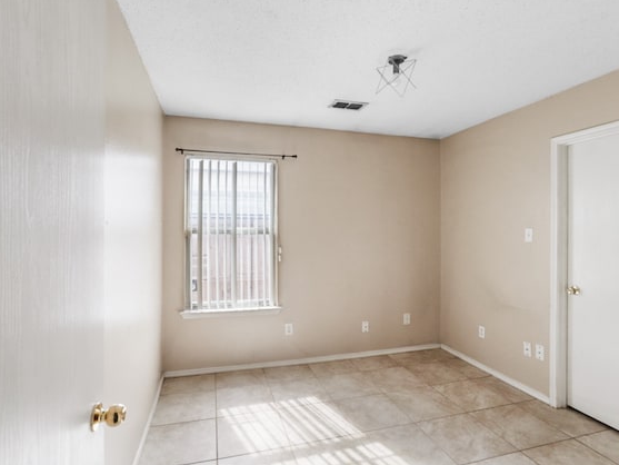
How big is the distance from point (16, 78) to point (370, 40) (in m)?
1.84

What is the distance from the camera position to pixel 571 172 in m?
2.62

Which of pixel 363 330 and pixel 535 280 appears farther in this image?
pixel 363 330

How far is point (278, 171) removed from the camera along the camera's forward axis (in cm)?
340

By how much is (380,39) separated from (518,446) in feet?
8.71

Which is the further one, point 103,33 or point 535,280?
point 535,280

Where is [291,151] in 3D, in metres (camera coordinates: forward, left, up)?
(3.45, 0.18, 0.83)

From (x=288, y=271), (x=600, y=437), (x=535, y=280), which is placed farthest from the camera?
(x=288, y=271)

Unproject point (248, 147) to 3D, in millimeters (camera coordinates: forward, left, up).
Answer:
(3338, 608, 843)

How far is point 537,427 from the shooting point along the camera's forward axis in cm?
238

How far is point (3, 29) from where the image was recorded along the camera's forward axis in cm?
43

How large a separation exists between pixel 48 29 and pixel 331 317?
10.9 ft

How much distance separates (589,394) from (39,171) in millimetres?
3446

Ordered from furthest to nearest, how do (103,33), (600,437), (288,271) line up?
(288,271)
(600,437)
(103,33)

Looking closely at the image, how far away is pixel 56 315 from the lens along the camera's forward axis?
0.58 meters

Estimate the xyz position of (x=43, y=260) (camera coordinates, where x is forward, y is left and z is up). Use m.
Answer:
(0.54, 0.43, -0.05)

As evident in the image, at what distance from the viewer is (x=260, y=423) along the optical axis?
2.42 meters

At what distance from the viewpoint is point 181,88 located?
2.55 metres

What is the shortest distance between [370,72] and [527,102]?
4.95 feet

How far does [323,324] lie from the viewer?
11.6 ft

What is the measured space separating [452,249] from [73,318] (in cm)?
374

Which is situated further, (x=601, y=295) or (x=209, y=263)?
(x=209, y=263)

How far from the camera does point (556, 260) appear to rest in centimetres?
265
